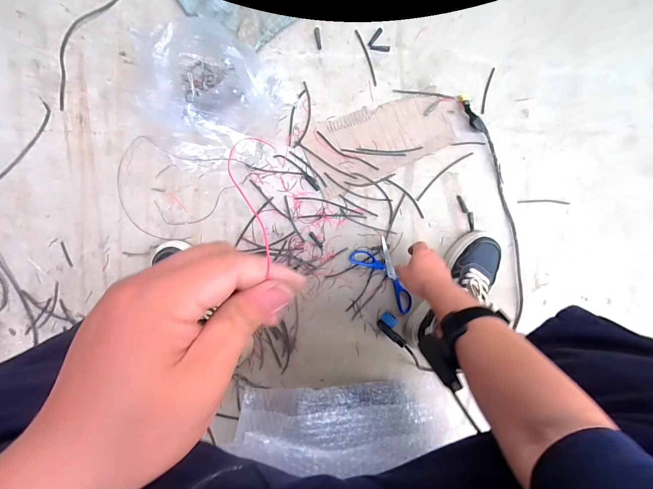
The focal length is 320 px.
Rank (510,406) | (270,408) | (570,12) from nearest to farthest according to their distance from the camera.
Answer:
(510,406) < (270,408) < (570,12)

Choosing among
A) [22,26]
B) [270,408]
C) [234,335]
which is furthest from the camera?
[22,26]

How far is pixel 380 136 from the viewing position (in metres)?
0.653

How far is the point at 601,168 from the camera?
27.62 inches

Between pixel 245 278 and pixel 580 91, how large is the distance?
870 mm

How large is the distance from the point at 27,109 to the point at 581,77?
1115mm

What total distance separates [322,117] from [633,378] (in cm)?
58.9

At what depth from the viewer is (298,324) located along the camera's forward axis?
66.8cm

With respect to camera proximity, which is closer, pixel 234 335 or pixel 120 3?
pixel 234 335

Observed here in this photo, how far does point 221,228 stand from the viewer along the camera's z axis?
0.649m

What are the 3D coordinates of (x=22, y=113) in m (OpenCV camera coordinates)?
(-0.565, -0.243, 0.597)

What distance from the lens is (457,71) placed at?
2.160 feet

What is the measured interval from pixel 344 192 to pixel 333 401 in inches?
15.08

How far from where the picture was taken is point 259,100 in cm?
46.2

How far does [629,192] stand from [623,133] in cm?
13.1

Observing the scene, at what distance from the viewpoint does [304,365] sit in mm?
678

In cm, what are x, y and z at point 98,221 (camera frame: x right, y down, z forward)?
(-44.1, -4.5, 61.9)

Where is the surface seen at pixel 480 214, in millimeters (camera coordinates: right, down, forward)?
(324, -63, 675)

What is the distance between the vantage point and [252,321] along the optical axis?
0.154 meters

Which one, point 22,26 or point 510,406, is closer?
point 510,406

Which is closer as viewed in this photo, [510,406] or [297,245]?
[510,406]

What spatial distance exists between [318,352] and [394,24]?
2.253 feet

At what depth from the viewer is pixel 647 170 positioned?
2.330ft
